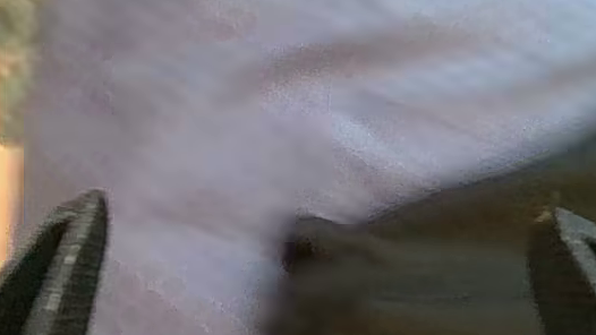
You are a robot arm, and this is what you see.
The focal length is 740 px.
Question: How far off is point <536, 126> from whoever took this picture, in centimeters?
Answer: Estimated at 23.0 centimeters.

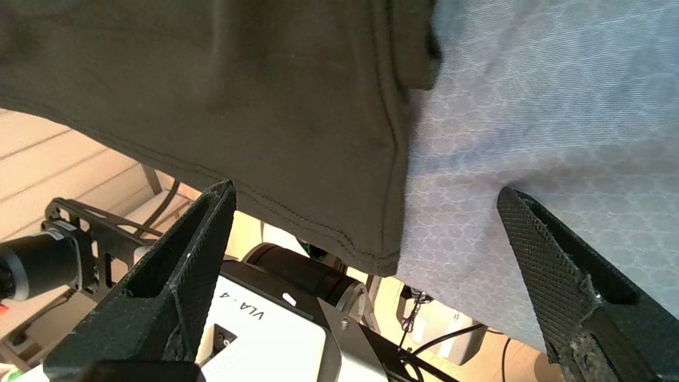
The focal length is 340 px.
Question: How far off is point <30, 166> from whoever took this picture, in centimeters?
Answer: Estimated at 104.3 centimeters.

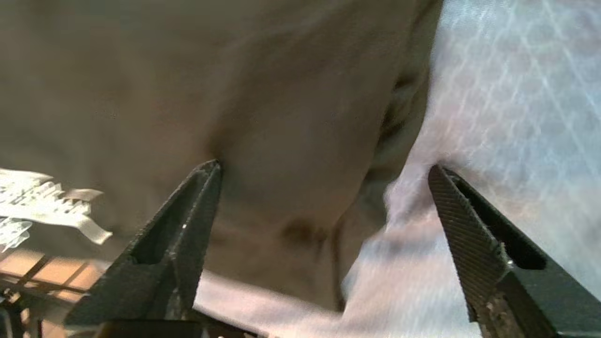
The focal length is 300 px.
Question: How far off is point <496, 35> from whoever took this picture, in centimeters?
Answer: Estimated at 8.9 centimeters.

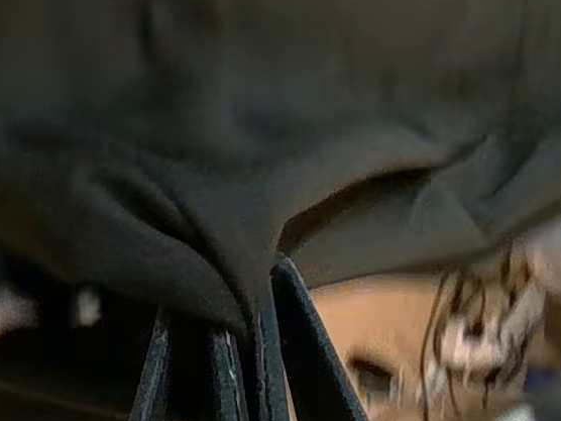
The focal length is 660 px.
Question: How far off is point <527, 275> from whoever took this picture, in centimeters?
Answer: Estimated at 140.7 centimeters.

